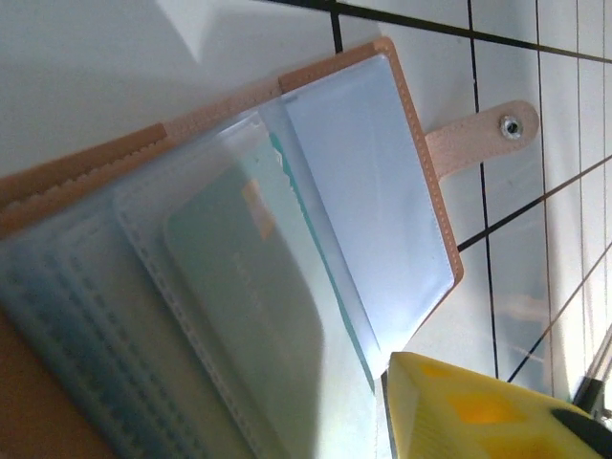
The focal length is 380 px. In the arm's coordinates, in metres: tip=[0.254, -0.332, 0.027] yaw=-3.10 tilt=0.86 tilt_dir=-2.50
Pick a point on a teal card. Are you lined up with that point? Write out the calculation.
Teal card: at (248, 287)
Spot straight below the gripper: (284, 359)
Gap right in the image: about -0.011 m
Gap up in the image: about 0.020 m
Image right, in the arm's axes = (cos(yaw), sin(yaw)) = (cos(-3.10), sin(-3.10)) = (-0.999, -0.042)
Image up, in the arm's axes = (-sin(yaw), cos(yaw)) = (0.042, -0.999)
Move = gap right * image right + gap up * image up = -0.011 * (-0.999, -0.042) + 0.020 * (0.042, -0.999) = (0.012, -0.020) m
New position = tip + move = (0.254, -0.332) + (0.012, -0.020) = (0.266, -0.352) m
Length of the move = sqrt(0.012^2 + (-0.020)^2) = 0.023 m
Lined up (within 0.02 m)? 0.023 >= 0.02, so no
